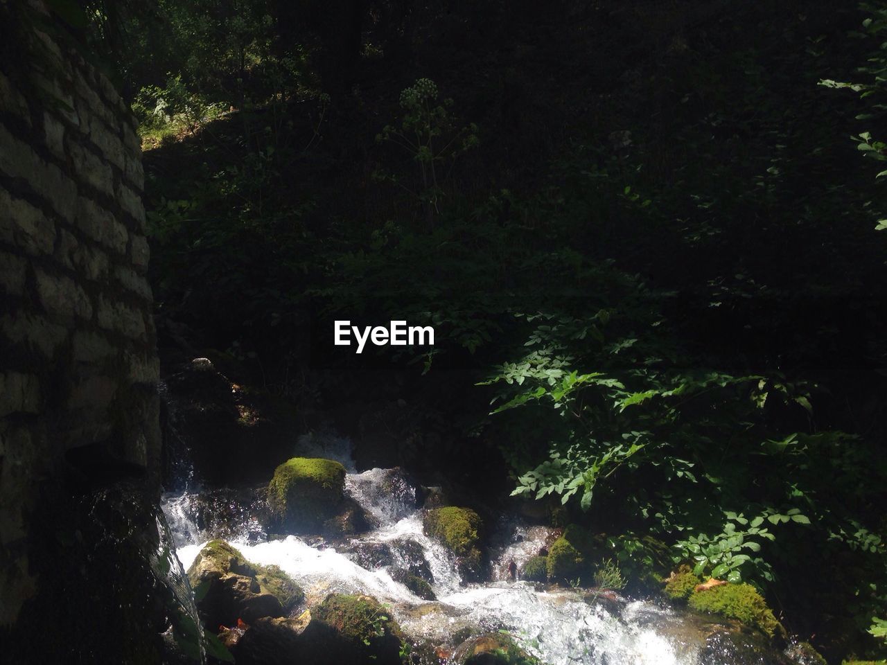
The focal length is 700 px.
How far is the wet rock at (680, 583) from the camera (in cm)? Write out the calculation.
Edge pixels: (693, 571), (667, 597)
True size ~ 23.8 cm
Size in the image = sqrt((693 - 667)**2 + (597 - 571)**2) = 37 px
Distance = focal length * true size / size in the image = 700 * 23.8 / 37 = 450.3 cm
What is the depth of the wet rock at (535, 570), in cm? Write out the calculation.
Edge pixels: (535, 555), (535, 582)
True size ~ 19.5 cm
Size in the image = 582 - 555 = 27 px
Distance = focal length * true size / size in the image = 700 * 19.5 / 27 = 505.6 cm
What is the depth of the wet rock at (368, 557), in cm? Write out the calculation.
Edge pixels: (342, 552), (391, 552)
True size ~ 34.9 cm
Size in the image = 391 - 342 = 49 px
Distance = focal length * true size / size in the image = 700 * 34.9 / 49 = 498.6 cm
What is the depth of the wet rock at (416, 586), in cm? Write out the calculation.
Edge pixels: (393, 569), (435, 599)
True size ~ 34.8 cm
Size in the image = sqrt((435 - 393)**2 + (599 - 569)**2) = 52 px
Distance = focal length * true size / size in the image = 700 * 34.8 / 52 = 468.5 cm
